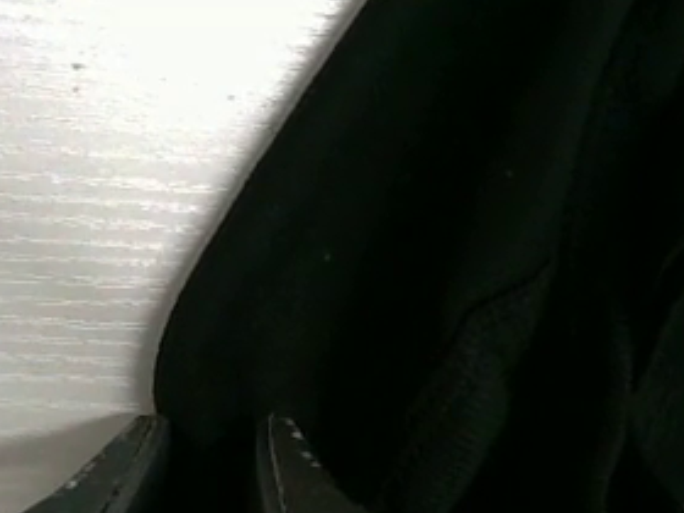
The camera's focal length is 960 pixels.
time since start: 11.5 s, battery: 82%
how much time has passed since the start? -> 11.5 s
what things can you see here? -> a dark piece of fabric on a pale surface with a wood-like grain, plus the two tips of the gripper at the bottom.
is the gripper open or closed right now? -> it looks open
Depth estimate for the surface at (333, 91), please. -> 15.2 cm
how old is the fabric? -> i can't tell how old it is just from a photo.
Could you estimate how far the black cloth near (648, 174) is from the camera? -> 17.5 cm
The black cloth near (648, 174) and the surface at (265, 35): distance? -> 7.3 cm
